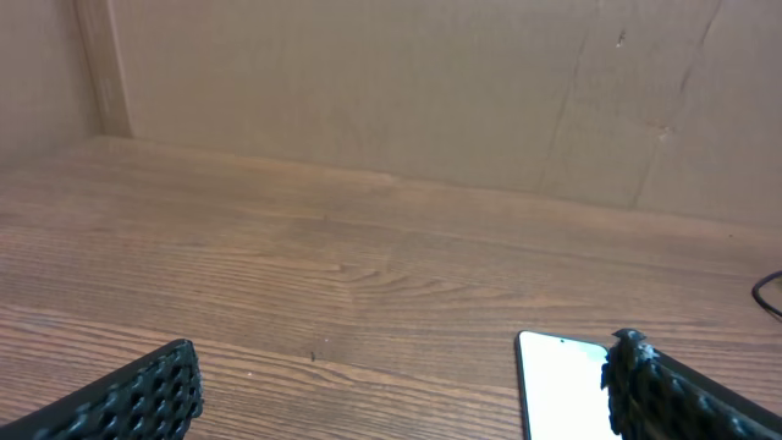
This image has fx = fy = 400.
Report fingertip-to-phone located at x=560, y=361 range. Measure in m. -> approximately 0.275 m
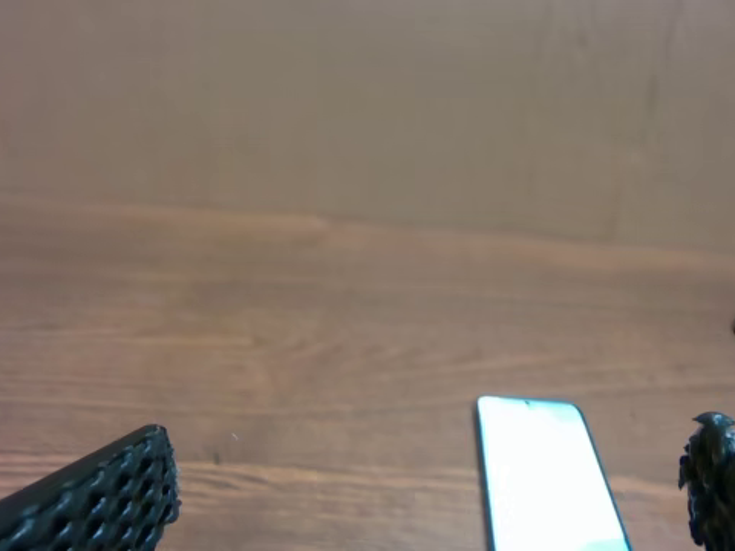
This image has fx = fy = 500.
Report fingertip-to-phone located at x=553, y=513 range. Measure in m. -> approximately 0.229 m
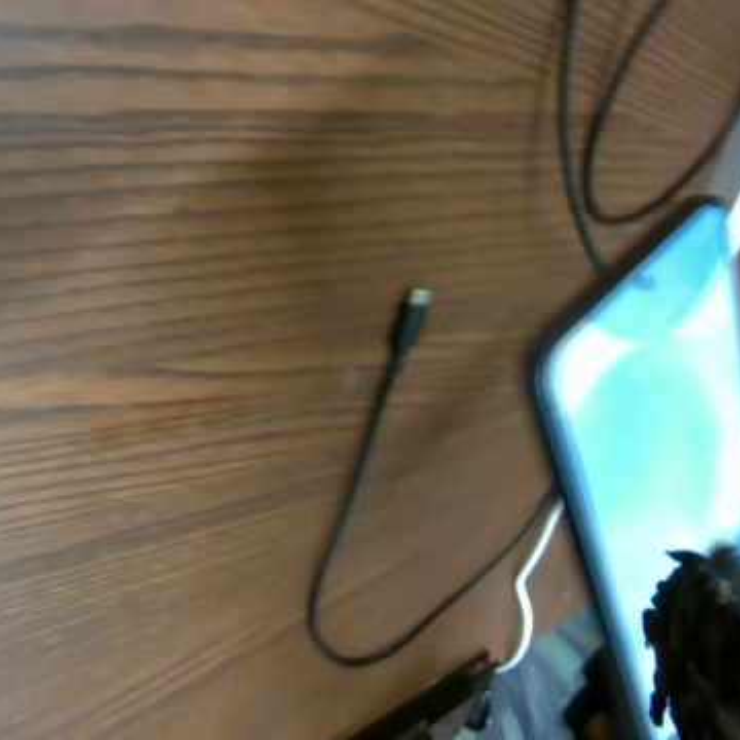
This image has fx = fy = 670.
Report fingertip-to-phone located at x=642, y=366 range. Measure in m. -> approximately 0.105 m
